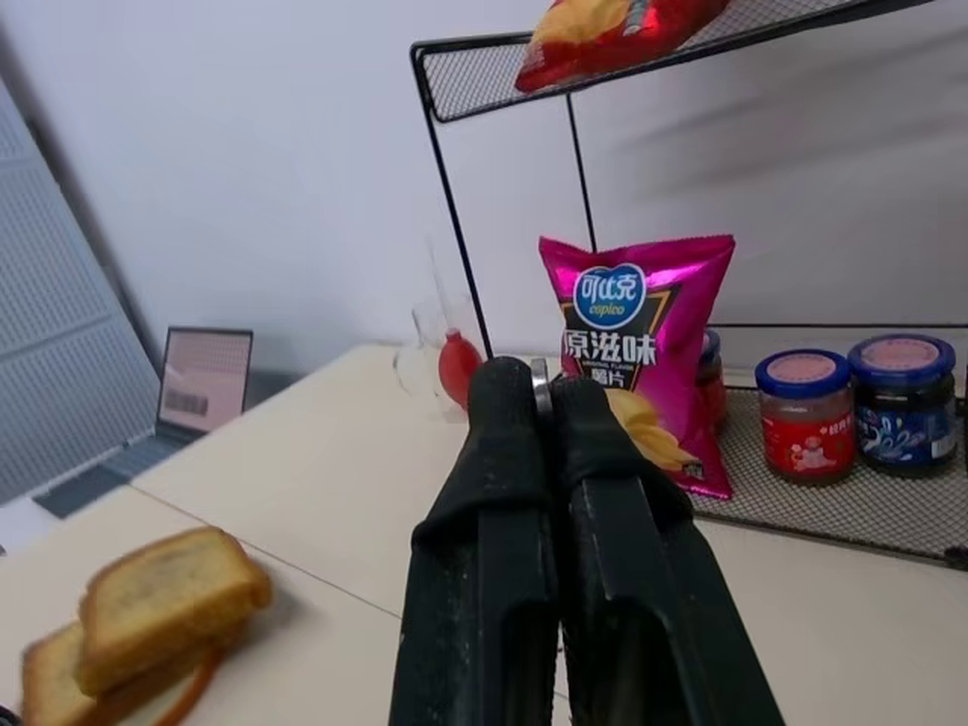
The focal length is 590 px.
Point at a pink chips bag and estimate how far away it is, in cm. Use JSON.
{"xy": [637, 303], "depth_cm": 42.2}
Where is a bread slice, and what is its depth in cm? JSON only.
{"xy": [183, 589], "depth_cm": 42.3}
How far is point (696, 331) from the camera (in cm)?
42.3
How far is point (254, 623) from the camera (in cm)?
44.7
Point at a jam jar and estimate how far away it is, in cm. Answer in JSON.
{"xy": [805, 384], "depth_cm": 40.4}
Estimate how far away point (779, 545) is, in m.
0.389
